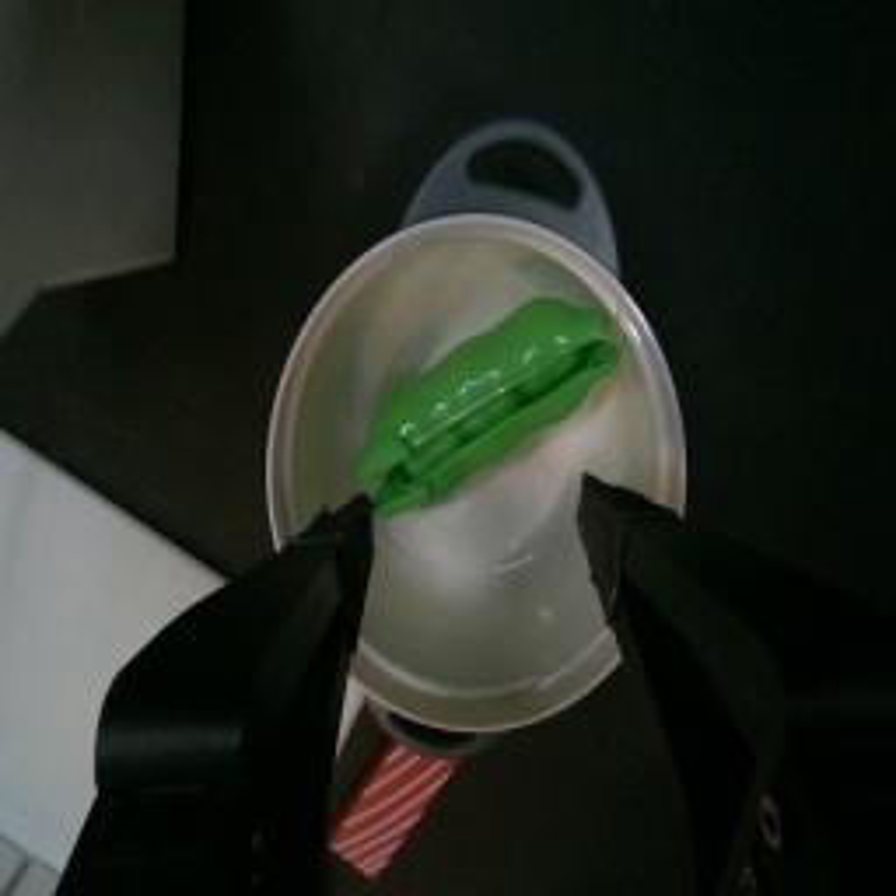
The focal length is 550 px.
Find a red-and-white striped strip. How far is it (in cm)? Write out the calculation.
Location: (400, 785)
Endpoints: (362, 785), (414, 820)
Span in pixels = sqrt((414 - 362)^2 + (820 - 785)^2) = 63 px
Physical span ≈ 2.6 cm
Distance from the camera = focal length * physical span / span in pixels = 550 * 2.6 / 63 = 22.7 cm
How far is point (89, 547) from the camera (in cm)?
21.7
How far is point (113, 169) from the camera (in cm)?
14.6
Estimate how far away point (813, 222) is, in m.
0.18
